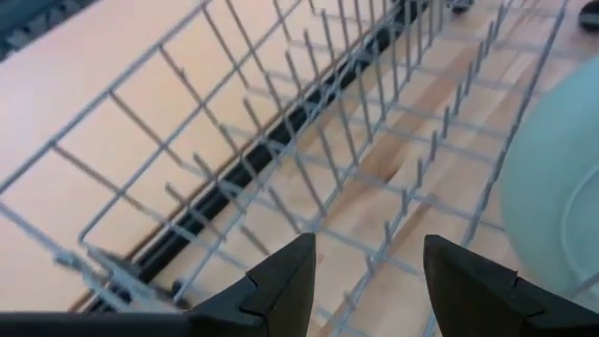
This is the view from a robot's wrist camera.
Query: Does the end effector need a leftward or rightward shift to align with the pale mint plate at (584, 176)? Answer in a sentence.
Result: The side of the gripper that the pale mint plate at (584, 176) is on is the right.
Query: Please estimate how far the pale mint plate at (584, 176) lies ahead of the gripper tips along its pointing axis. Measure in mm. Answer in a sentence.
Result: In the gripper's forward direction, the gap from the tips to the pale mint plate at (584, 176) measures 70 millimetres.
